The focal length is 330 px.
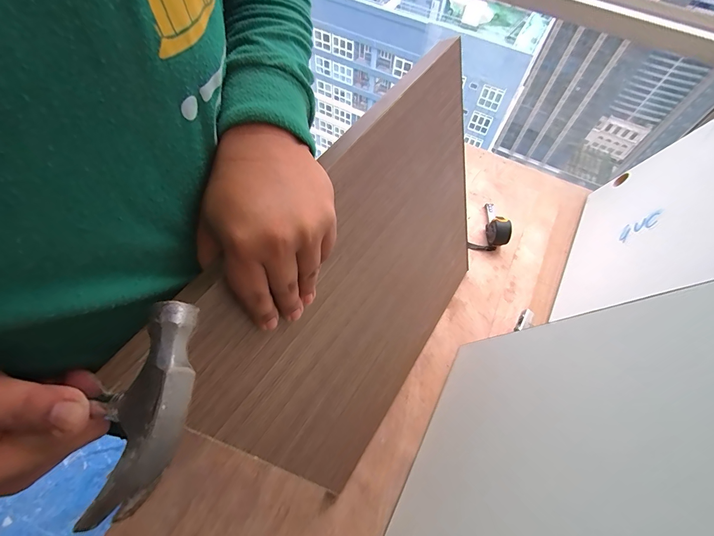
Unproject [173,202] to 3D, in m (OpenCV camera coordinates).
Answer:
(-0.117, -0.042, 0.211)

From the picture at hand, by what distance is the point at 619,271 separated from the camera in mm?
763

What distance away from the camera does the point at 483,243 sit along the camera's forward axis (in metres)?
0.743

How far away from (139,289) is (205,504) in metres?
0.456

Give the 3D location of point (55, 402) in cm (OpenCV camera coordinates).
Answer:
(-16.0, 7.1, 17.6)

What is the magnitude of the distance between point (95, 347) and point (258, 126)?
17.8 centimetres

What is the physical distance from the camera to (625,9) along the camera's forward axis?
0.687 meters

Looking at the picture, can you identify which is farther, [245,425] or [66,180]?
[245,425]

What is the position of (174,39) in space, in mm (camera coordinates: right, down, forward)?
(-91, -114, 166)

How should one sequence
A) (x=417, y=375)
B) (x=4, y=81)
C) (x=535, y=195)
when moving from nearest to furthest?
(x=4, y=81), (x=417, y=375), (x=535, y=195)

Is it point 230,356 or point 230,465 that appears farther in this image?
point 230,465

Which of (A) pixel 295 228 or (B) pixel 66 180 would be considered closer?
(B) pixel 66 180

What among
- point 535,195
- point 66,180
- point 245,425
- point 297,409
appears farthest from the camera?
point 535,195

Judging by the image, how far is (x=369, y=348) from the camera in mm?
437

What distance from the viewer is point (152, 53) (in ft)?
0.522

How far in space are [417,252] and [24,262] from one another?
0.386m

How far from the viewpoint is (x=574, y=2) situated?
0.737m

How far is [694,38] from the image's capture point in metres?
0.665

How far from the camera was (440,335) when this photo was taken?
2.081ft

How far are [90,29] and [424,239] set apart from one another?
15.45 inches

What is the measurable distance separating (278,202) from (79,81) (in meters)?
0.104

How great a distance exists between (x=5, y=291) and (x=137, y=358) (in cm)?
6.9

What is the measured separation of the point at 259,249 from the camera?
20.4cm
